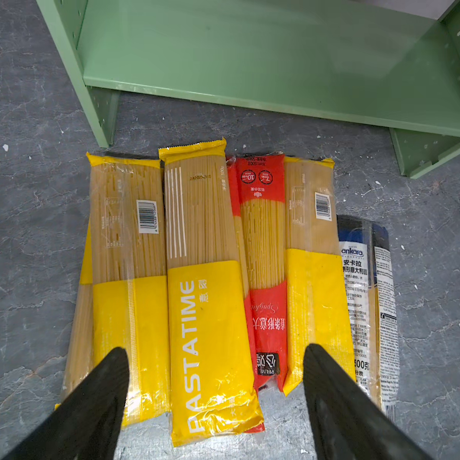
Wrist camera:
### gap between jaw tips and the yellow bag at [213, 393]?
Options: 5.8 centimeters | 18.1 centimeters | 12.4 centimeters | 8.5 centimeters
18.1 centimeters

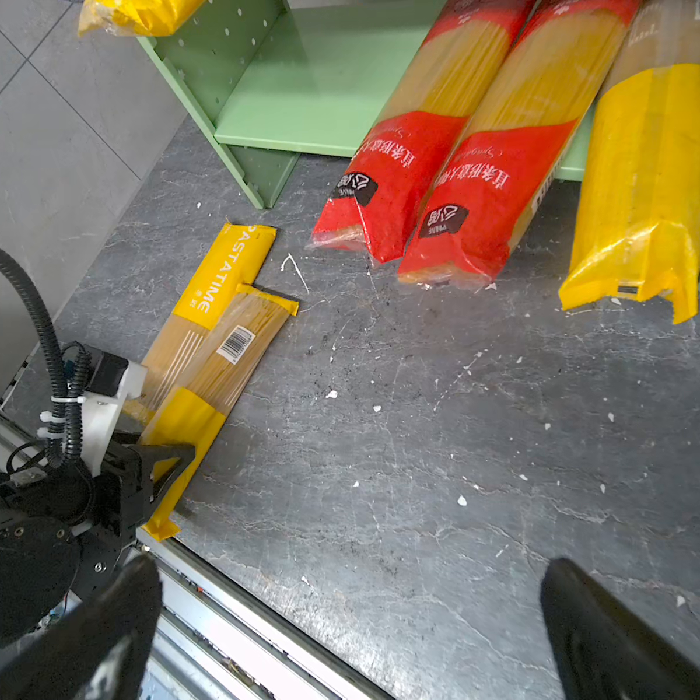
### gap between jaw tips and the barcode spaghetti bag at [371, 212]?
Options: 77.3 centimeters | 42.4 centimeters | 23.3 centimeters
23.3 centimeters

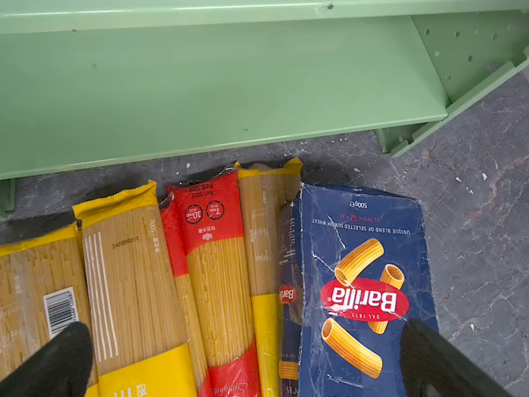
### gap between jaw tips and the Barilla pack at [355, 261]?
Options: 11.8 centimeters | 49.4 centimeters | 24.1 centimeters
24.1 centimeters

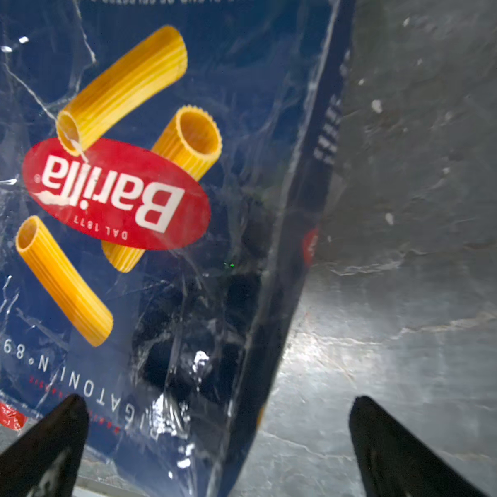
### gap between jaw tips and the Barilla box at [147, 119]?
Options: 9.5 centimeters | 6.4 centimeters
9.5 centimeters

